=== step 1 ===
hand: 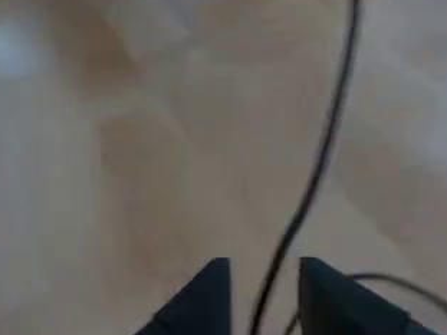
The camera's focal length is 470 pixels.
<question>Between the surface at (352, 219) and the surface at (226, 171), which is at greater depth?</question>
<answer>The surface at (226, 171).</answer>
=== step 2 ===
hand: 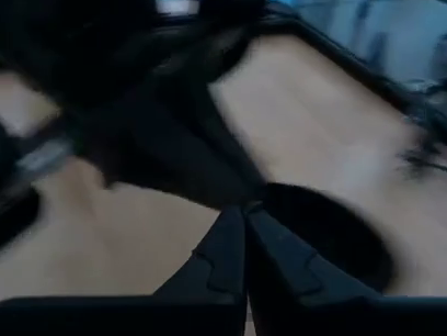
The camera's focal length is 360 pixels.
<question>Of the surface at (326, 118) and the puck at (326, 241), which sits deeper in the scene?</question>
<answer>The surface at (326, 118).</answer>
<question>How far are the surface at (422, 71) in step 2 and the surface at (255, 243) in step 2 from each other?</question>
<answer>About 2385 mm.</answer>
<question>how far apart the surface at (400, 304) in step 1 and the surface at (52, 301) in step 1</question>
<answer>About 136 mm.</answer>
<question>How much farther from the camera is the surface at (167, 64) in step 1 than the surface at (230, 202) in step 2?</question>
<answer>151 mm.</answer>
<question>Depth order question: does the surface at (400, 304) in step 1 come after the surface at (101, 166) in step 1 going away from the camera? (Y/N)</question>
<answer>N.</answer>
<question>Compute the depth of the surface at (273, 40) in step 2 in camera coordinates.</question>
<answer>About 525 mm.</answer>
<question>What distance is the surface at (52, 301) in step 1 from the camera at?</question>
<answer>About 189 mm.</answer>
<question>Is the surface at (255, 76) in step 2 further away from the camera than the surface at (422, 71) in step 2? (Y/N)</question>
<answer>N.</answer>
